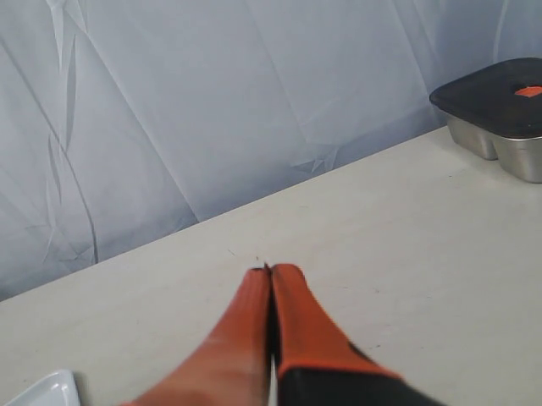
Is the surface at (425, 128) located more distant from the camera compared to the dark lid at pixel (500, 114)? (yes/no) yes
Tell me how far it is between the surface at (425, 128) and the tray at pixel (51, 392). approx. 65.9 cm
How far does the camera sit from the surface at (434, 281)? approx. 39.9 cm
